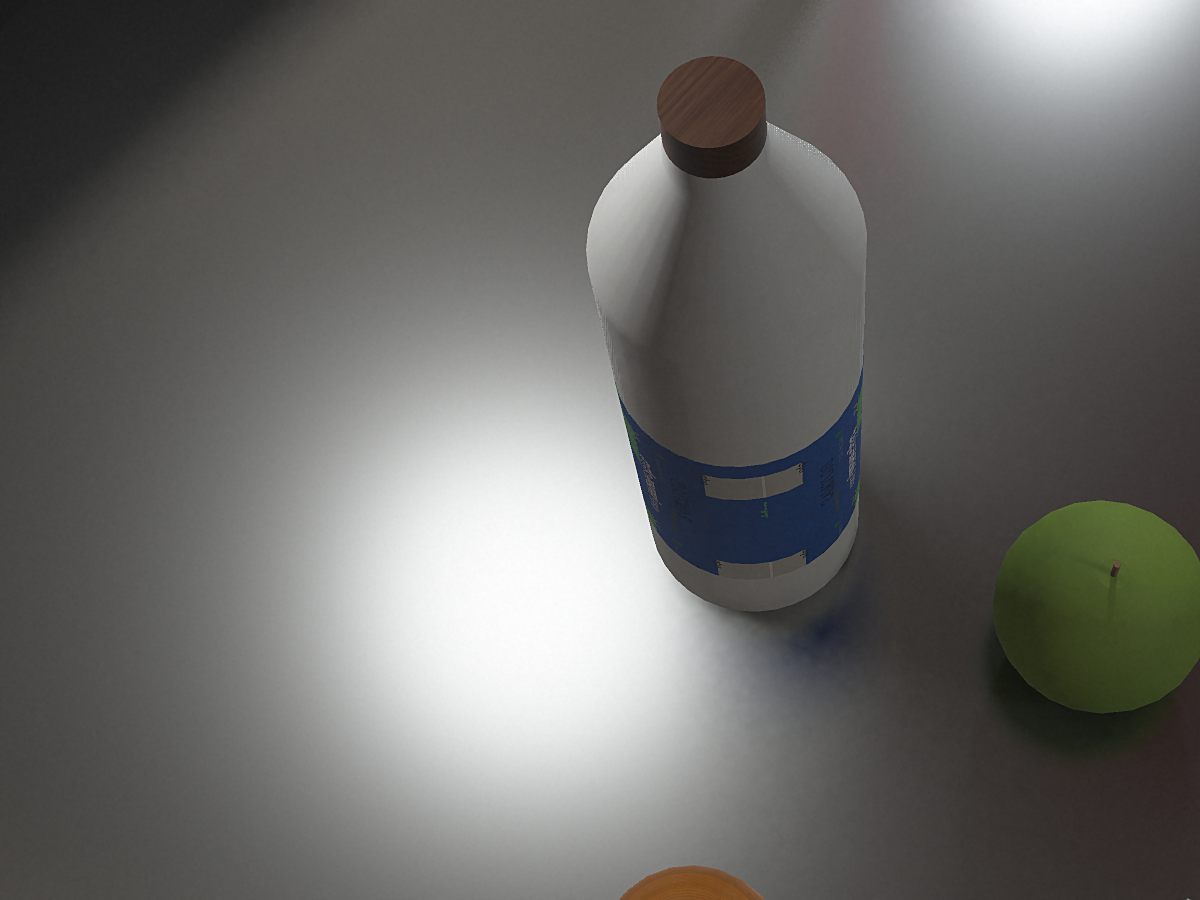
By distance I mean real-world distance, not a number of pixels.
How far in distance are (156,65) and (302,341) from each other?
0.579 feet

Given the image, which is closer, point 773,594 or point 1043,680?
point 1043,680

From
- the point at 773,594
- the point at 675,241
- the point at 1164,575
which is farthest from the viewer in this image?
the point at 773,594

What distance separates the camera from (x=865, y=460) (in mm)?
819

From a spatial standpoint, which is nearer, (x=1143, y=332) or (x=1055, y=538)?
(x=1055, y=538)

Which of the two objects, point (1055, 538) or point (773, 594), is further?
point (773, 594)

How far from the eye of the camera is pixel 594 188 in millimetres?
887

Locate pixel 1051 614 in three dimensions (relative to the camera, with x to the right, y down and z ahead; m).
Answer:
(0.167, 0.061, 0.713)

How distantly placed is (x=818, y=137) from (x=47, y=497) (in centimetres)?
38.4

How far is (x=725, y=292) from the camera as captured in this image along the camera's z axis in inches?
22.37

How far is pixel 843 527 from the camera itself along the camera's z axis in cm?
76.2

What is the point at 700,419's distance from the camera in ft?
2.047

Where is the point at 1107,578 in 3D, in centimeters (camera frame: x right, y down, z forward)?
(18.7, 4.7, 70.8)

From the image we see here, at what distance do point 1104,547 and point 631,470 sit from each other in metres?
0.210

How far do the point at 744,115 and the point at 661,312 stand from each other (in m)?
0.075

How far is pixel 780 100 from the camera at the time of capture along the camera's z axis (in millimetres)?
895

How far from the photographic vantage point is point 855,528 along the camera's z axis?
0.796 meters

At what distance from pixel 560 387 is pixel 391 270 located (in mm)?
101

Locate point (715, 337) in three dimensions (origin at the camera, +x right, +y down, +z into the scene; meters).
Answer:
(0.035, -0.034, 0.579)

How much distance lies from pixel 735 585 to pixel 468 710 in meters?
0.123

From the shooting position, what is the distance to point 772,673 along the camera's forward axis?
78.6cm

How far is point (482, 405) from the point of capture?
2.786ft

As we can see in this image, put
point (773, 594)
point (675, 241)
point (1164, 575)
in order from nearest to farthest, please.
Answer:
point (675, 241) < point (1164, 575) < point (773, 594)
